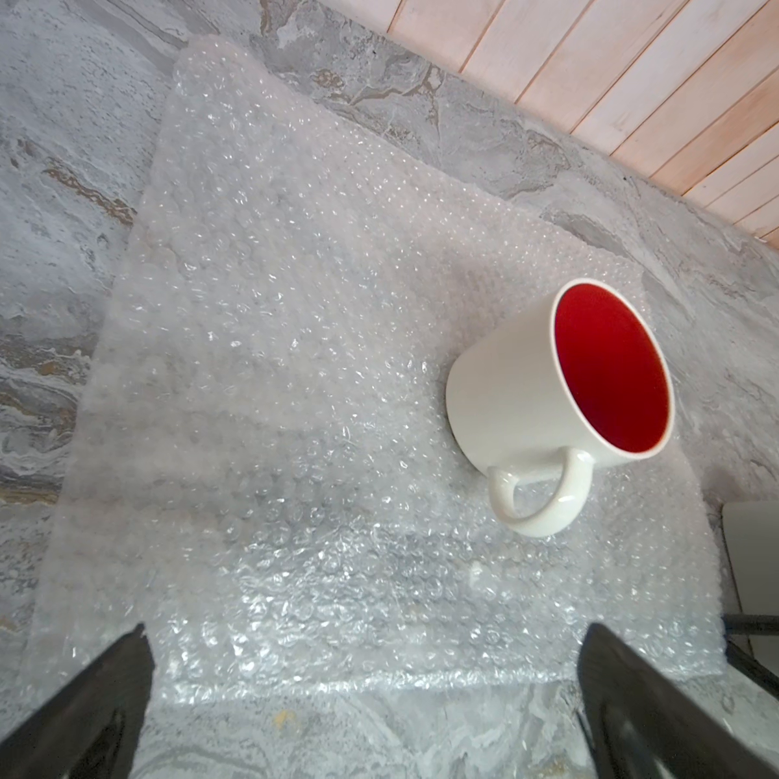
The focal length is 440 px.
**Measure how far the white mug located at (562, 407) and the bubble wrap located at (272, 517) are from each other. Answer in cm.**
About 13.8 centimeters apart.

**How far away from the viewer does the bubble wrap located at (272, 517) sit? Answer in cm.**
19.3 centimeters, roughly.

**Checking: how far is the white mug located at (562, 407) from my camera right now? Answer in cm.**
That's 19.6 centimeters.

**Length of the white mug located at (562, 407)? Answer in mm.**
I'd put the white mug located at (562, 407) at 115 millimeters.

